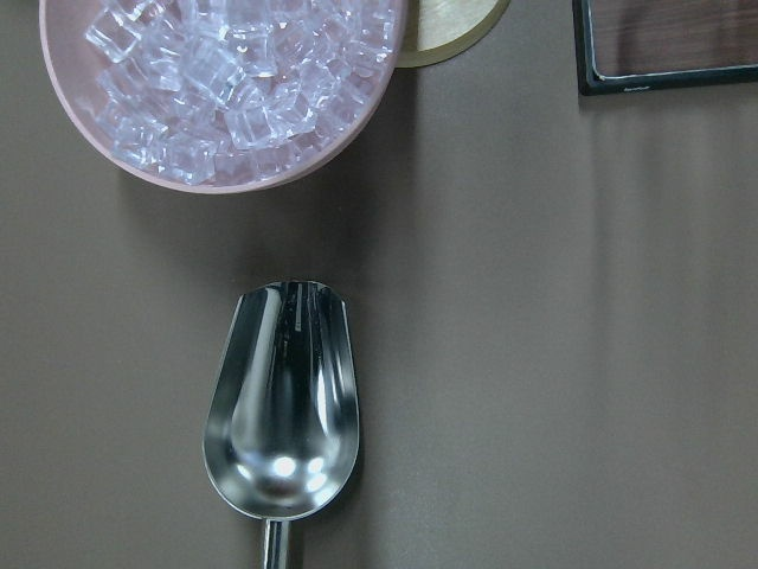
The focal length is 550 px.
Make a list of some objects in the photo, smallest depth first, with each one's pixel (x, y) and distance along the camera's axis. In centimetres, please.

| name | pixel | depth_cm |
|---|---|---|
| clear ice cube | [133, 142] | 29.9 |
| clear ice cube | [184, 158] | 30.1 |
| clear ice cube | [272, 161] | 30.1 |
| clear ice cube | [231, 166] | 30.2 |
| pink bowl | [74, 66] | 30.3 |
| clear ice cube | [209, 66] | 30.9 |
| clear ice cube | [249, 127] | 31.0 |
| clear ice cube | [291, 114] | 31.0 |
| clear ice cube | [124, 82] | 31.6 |
| clear ice cube | [254, 51] | 31.9 |
| clear ice cube | [113, 33] | 31.9 |
| clear ice cube | [294, 42] | 32.2 |
| metal ice scoop | [281, 435] | 35.0 |
| black-rimmed brown tray | [623, 45] | 35.6 |
| round gold object | [437, 31] | 36.3 |

